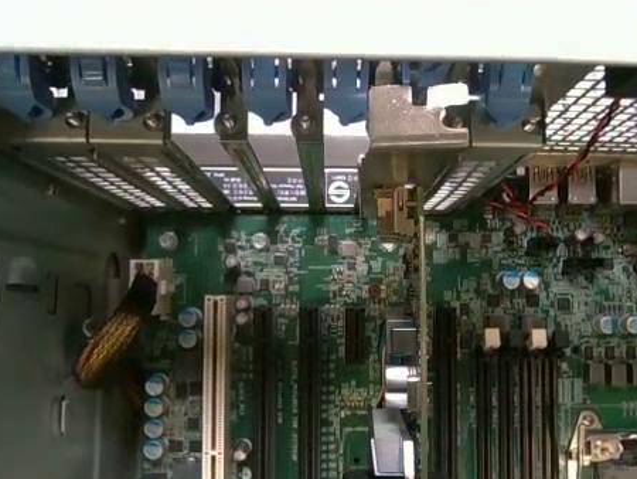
Between the spot at pixel (211, 183) and the green board @ (581, 284), the one more in the foreground is the spot at pixel (211, 183).
A straight line from the green board @ (581, 284) to the spot at pixel (46, 309) would be 22cm long.
Measured from the camera, the farther of the spot at pixel (108, 322) and the spot at pixel (317, 302) is the spot at pixel (317, 302).
The spot at pixel (46, 309) appears at a camera distance of 19cm.
The estimated depth of the spot at pixel (232, 89) from the camera is 15cm.
A straight line from the spot at pixel (440, 231) to the spot at pixel (232, 89) would be 14cm long.
Looking at the spot at pixel (486, 40) and the spot at pixel (440, 231), the camera sits closer to the spot at pixel (486, 40).
